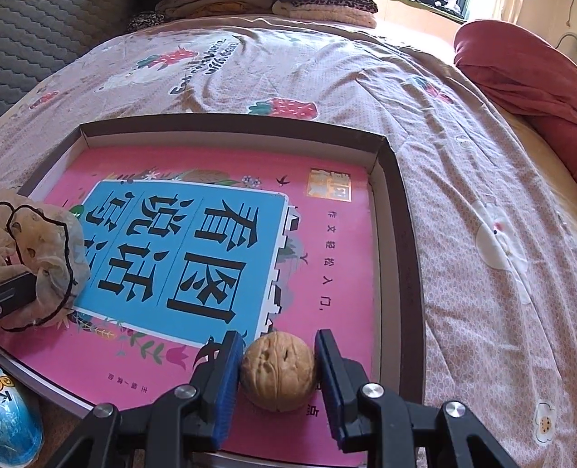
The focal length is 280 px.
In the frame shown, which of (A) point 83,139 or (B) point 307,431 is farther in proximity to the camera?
(A) point 83,139

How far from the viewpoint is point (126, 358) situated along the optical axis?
0.115m

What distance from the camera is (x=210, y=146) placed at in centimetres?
22.7

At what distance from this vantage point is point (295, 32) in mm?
509

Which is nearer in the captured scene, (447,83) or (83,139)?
(83,139)

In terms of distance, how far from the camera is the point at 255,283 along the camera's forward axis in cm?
14.9

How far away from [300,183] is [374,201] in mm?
55

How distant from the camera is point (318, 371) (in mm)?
97

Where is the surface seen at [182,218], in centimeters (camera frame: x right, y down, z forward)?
(-7.0, -1.2, 17.6)

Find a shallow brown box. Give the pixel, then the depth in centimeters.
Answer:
(400, 222), 15.9 centimeters

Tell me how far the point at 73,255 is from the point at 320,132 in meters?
0.198

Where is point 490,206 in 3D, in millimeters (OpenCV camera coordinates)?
(191, -32, 214)

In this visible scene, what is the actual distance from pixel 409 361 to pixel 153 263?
149 mm

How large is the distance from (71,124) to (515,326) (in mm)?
504

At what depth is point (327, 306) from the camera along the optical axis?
0.143 meters

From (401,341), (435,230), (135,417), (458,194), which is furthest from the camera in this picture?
(458,194)

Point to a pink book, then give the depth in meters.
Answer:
(328, 267), 0.158 meters

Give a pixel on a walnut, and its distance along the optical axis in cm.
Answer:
(278, 369), 9.2 cm

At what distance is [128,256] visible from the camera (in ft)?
0.505

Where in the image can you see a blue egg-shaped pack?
[9, 422]

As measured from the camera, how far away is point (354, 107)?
0.975 ft
